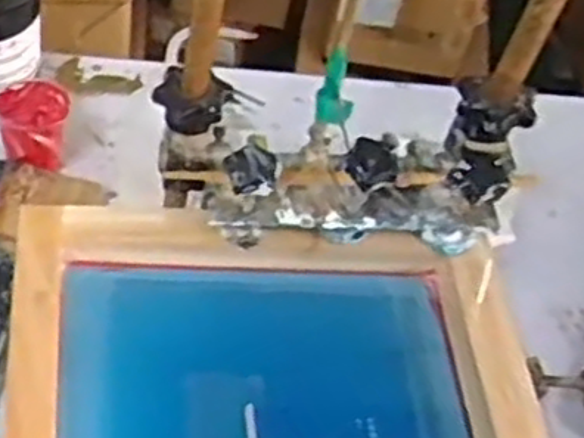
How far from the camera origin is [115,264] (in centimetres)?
58.9

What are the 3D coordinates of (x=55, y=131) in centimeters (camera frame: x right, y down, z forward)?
(-19.9, -7.4, 75.1)

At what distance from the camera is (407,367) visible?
599mm

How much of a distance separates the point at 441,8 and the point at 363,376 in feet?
3.55

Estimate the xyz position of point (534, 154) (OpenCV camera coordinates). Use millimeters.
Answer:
(205, -58, 900)

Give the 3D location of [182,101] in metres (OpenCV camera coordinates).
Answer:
(-0.071, -0.076, 0.588)

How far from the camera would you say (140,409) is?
52.9 centimetres

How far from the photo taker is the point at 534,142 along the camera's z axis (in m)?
0.90

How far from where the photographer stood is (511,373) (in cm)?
57.3

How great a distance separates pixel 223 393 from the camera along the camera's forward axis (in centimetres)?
55.5

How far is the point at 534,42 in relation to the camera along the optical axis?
605 millimetres

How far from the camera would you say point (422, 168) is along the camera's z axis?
630 millimetres

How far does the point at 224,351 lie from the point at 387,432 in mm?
103

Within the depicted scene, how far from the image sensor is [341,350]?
597 millimetres
